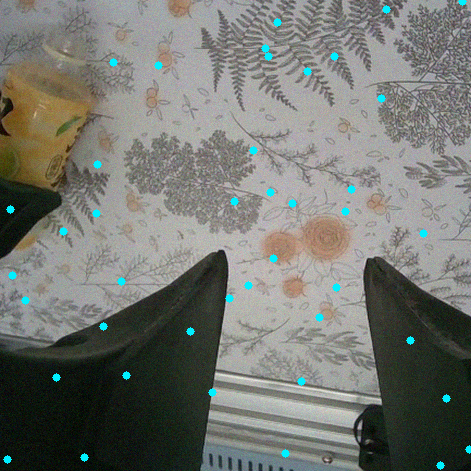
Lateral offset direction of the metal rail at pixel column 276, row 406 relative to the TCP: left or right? left
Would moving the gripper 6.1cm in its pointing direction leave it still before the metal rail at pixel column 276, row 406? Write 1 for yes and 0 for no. 0
